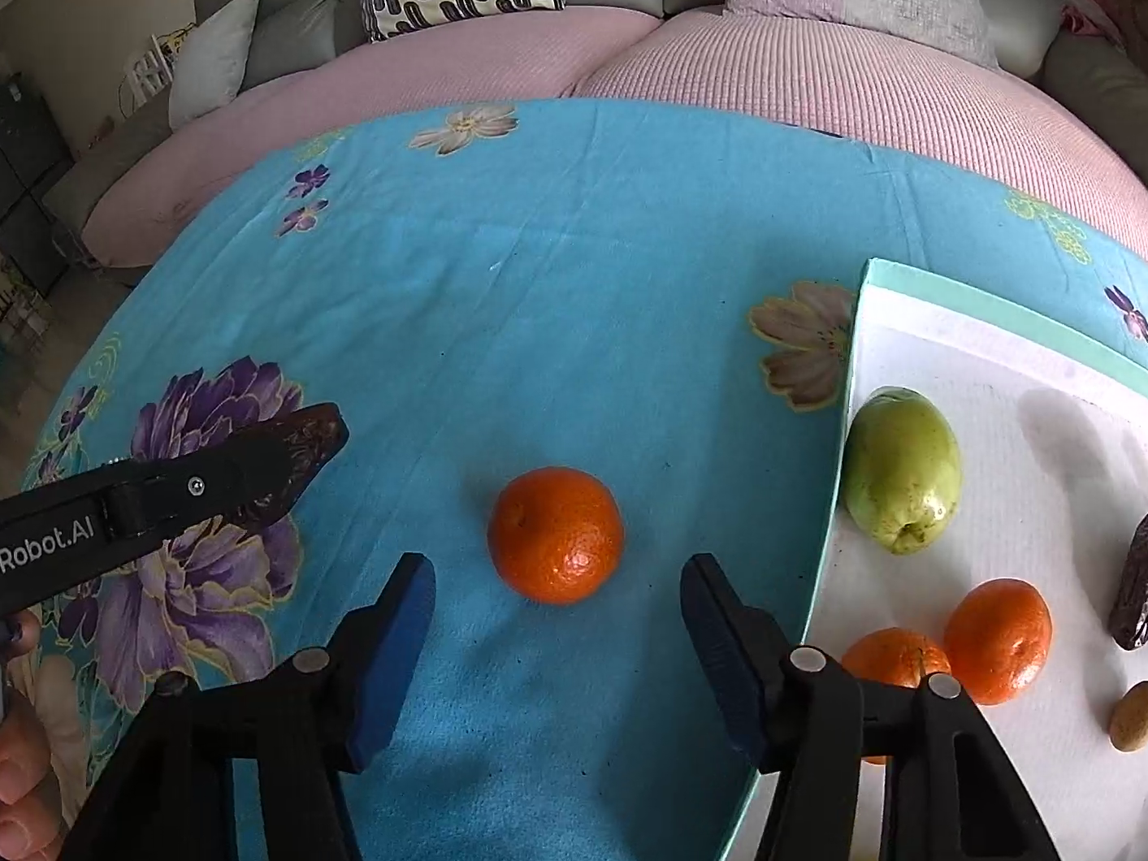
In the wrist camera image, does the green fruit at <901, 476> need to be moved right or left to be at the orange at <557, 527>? left
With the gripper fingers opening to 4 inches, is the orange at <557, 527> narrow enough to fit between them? yes
